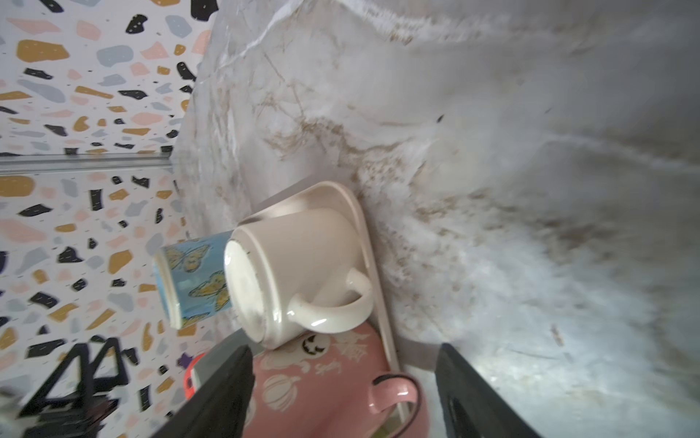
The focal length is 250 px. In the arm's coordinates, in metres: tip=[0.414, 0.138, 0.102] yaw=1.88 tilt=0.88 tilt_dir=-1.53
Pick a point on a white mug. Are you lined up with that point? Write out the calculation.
White mug: pixel (303, 261)
Where the gripper would land, going straight down: (452, 284)
Offset right in the picture: about -0.073 m
Offset up in the picture: about 0.006 m
Picture right, in the arm's axes = (cos(yaw), sin(yaw)) = (cos(1.88), sin(1.88)) = (-0.304, 0.953)
Picture up, in the arm's axes = (-sin(yaw), cos(yaw)) = (-0.953, -0.304)
Move = offset right * picture right + offset up * picture up = -0.073 * (-0.304, 0.953) + 0.006 * (-0.953, -0.304) = (0.016, -0.071) m
Target = tip + move = (0.414, 0.138) + (0.016, -0.071) = (0.430, 0.067) m
Length of the move = sqrt(0.016^2 + (-0.071)^2) = 0.073 m
Lined up (within 0.02 m)? 0.073 >= 0.02, so no
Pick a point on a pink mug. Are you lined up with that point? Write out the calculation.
Pink mug: pixel (321, 387)
Where the gripper would land, going straight down: (452, 284)
Offset right in the picture: about -0.044 m
Offset up in the picture: about -0.062 m
Picture right, in the arm's axes = (cos(yaw), sin(yaw)) = (cos(1.88), sin(1.88)) = (-0.304, 0.953)
Picture up, in the arm's axes = (-sin(yaw), cos(yaw)) = (-0.953, -0.304)
Move = offset right * picture right + offset up * picture up = -0.044 * (-0.304, 0.953) + (-0.062) * (-0.953, -0.304) = (0.072, -0.023) m
Target = tip + move = (0.414, 0.138) + (0.072, -0.023) = (0.486, 0.115) m
Length of the move = sqrt(0.072^2 + (-0.023)^2) = 0.076 m
Lined up (within 0.02 m)? 0.076 >= 0.02, so no
